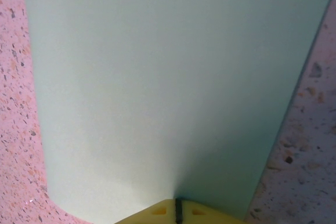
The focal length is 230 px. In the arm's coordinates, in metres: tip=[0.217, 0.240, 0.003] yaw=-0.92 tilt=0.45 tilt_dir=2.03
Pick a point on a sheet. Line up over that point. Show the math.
Sheet: pixel (177, 90)
Spot straight below the gripper: (181, 211)
Offset right in the image ≈ -0.001 m
Offset up in the image ≈ 0.050 m
Image right, in the arm's axes = (cos(yaw), sin(yaw)) = (cos(-0.92), sin(-0.92)) = (0.606, -0.796)
Image up, in the arm's axes = (-sin(yaw), cos(yaw)) = (0.796, 0.606)
Move = offset right * image right + offset up * image up = -0.001 * (0.606, -0.796) + 0.050 * (0.796, 0.606) = (0.039, 0.031) m
Target = tip + move = (0.217, 0.240) + (0.039, 0.031) = (0.256, 0.271) m
Length of the move = sqrt(0.039^2 + 0.031^2) = 0.050 m
Lined up to begin with (within 0.02 m)? 0.050 >= 0.02, so no
